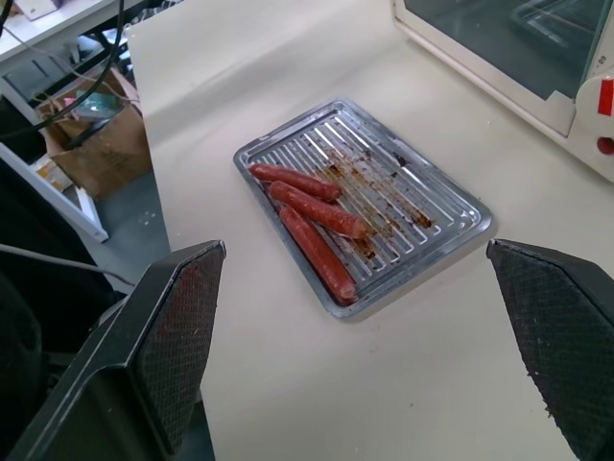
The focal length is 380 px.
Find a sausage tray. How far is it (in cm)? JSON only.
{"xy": [420, 215], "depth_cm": 28.9}
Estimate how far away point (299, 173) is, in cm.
34.4
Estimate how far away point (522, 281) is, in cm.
8.7
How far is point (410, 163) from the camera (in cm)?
32.5
